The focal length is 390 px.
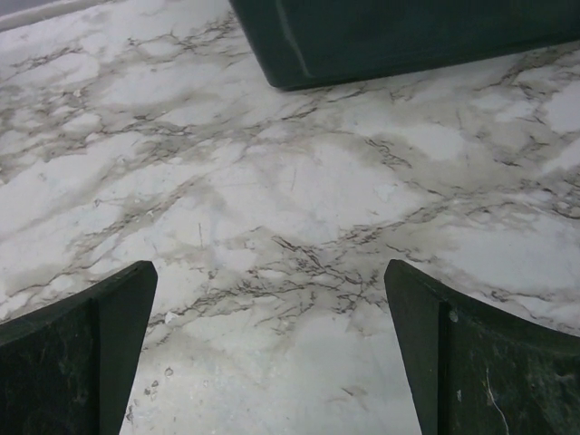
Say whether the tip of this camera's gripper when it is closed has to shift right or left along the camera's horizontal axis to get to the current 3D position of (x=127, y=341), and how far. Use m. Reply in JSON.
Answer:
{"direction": "left", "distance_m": 0.042}

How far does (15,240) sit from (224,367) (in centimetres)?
23.5

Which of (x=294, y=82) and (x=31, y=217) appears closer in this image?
(x=294, y=82)

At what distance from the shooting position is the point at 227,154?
1.082ft

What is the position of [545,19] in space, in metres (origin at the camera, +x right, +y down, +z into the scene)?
(0.177, -0.137, 0.272)

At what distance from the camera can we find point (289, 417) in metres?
0.233

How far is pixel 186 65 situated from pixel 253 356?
11.38 inches

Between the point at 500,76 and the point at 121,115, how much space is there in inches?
13.23

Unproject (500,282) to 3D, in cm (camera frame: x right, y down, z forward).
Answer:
(12.8, 3.9, 23.8)

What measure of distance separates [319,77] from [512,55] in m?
0.150

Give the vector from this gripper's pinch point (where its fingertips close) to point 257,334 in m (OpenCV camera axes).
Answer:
(-0.013, 0.058, 0.110)

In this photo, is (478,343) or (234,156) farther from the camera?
(234,156)

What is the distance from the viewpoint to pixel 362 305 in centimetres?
25.1

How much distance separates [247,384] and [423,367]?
0.162 meters

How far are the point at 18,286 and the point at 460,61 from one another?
404mm

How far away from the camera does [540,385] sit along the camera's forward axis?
0.062 m

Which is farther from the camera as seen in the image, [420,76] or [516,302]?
[420,76]

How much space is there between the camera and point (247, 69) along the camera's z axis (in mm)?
368

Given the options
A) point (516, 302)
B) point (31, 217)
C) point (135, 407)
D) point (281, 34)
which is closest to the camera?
point (516, 302)

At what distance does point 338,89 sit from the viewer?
332 millimetres

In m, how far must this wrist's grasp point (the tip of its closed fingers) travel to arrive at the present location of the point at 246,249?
0.141

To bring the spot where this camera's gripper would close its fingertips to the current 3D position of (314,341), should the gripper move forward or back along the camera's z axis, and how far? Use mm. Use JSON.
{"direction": "forward", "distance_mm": 100}

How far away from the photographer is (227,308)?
0.272 m

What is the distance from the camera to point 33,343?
76mm

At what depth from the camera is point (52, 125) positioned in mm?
401

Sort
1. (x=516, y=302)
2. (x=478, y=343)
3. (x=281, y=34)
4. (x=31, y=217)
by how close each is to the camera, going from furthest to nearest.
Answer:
(x=31, y=217)
(x=281, y=34)
(x=516, y=302)
(x=478, y=343)

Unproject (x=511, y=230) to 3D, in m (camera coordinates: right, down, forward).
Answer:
(0.141, 0.008, 0.250)
